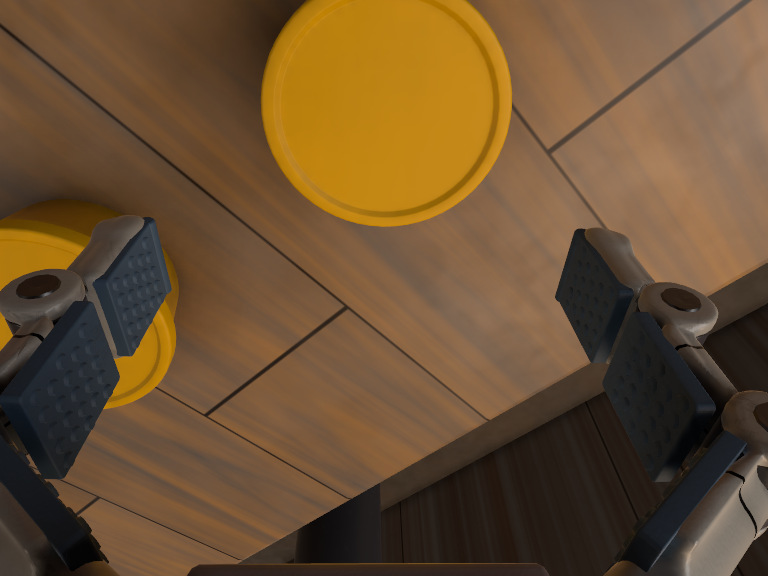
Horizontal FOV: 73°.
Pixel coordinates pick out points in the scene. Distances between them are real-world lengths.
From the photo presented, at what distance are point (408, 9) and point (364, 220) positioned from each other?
0.081 m

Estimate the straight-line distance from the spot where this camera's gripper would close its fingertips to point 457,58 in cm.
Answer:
9.3

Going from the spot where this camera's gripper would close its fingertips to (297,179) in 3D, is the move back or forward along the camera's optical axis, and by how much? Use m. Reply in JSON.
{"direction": "forward", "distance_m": 0.071}

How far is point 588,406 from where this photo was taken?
4.792 feet

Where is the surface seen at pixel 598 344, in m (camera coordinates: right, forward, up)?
(0.050, 0.122, -0.013)

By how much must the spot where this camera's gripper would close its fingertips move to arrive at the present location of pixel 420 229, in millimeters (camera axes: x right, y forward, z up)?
(24, 143, 23)

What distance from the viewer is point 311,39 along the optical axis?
0.597 ft

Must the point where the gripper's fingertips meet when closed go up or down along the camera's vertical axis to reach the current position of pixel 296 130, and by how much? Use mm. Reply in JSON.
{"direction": "up", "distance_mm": 52}

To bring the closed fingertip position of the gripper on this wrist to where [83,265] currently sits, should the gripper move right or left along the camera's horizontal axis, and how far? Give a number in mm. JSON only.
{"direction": "left", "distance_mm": 59}

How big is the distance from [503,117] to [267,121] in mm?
89

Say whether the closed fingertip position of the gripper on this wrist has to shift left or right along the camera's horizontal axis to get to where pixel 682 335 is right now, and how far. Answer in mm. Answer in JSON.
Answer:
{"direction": "right", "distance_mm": 63}

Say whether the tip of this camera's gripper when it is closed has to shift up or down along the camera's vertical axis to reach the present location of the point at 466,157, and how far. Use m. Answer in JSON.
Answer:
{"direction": "up", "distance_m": 0.044}

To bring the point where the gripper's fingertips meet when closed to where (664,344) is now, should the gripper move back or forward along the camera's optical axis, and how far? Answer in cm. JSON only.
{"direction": "back", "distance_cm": 4.0}

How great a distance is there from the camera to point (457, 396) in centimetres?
36.0

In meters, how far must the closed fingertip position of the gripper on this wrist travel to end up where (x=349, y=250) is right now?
0.150

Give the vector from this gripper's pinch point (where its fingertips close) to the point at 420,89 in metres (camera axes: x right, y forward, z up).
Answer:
(0.018, 0.053, 0.065)

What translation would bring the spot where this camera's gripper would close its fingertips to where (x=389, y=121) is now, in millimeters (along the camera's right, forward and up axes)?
(7, 60, 55)

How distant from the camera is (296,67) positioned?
18.7 cm

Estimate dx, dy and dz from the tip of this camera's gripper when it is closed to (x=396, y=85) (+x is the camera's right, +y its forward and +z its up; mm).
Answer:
(9, 52, 66)

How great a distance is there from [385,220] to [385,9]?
80 millimetres
